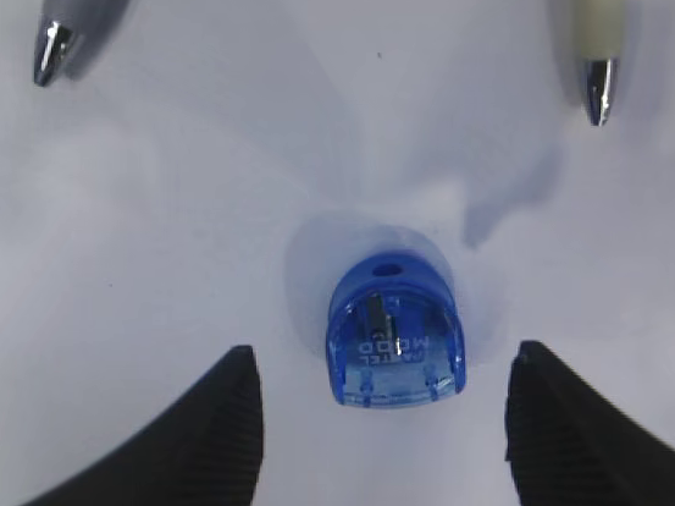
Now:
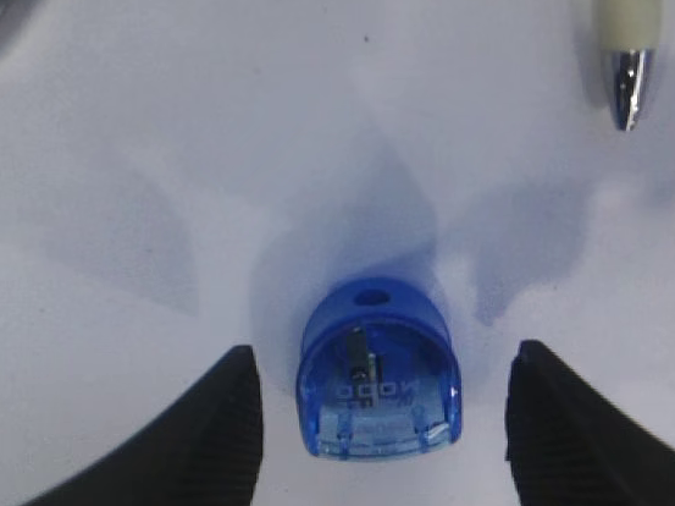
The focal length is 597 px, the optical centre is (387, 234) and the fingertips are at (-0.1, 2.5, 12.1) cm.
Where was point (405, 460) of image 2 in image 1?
[419, 406]
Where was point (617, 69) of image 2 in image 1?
[589, 74]
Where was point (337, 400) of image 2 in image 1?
[360, 355]
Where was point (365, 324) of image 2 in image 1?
[382, 292]
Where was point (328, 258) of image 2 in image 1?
[349, 239]
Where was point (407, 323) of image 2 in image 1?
[417, 292]
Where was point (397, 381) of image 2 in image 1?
[410, 338]
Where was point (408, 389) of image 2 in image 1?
[419, 344]
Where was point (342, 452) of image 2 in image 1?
[365, 401]
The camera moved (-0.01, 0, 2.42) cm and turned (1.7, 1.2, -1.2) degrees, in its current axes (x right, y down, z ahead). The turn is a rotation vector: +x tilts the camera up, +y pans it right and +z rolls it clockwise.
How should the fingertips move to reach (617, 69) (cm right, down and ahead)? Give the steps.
In image 1: (589, 74)
Lens distortion: small
With the camera's turn undone = (589, 74) rotated by (-1.7, -1.2, 1.2) degrees = (577, 98)
Parallax in x = 577 - 617 = -40 px
Pixels from centre = 577 - 387 = 190 px
Depth = (focal length × move right - pixels from centre × move ahead) / parallax = (597 × (-0.01) - 190 × 2.42) / (-40) = (-5.97 - 459.8) / (-40) = -465.77 / (-40) = 11.6 cm
Right of the camera = (x - centre x) × depth / focal length = (617 - 387) × 11.6 / 597 = 4.5 cm
Down from the camera = (y - centre y) × depth / focal length = (69 - 234) × 11.6 / 597 = -3.2 cm
From the fingertips = (right, down, depth) - fingertips = (4.5, -3.2, 11.6) - (-0.1, 2.5, 12.1) = (4.6, -5.7, -0.5) cm
Between the fingers? no
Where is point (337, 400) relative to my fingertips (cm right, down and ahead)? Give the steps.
In image 1: (360, 355)
Lens distortion: small
With the camera's turn undone = (360, 355) rotated by (-1.7, -1.2, 1.2) degrees = (345, 373)
Parallax in y = 373 - 400 = -27 px
Pixels from centre = 373 - 234 = 139 px
Depth = (focal length × move down - pixels from centre × move ahead) / parallax = (597 × 0 - 139 × 2.42) / (-27) = (0 - 336.38) / (-27) = -336.38 / (-27) = 12.5 cm
Right of the camera = (x - centre x) × depth / focal length = (337 - 387) × 12.5 / 597 = -1.0 cm
Down from the camera = (y - centre y) × depth / focal length = (400 - 234) × 12.5 / 597 = 3.5 cm
From the fingertips = (right, down, depth) - fingertips = (-1.0, 3.5, 12.5) - (-0.1, 2.5, 12.1) = (-0.9, 1.0, 0.4) cm
Between the fingers? yes
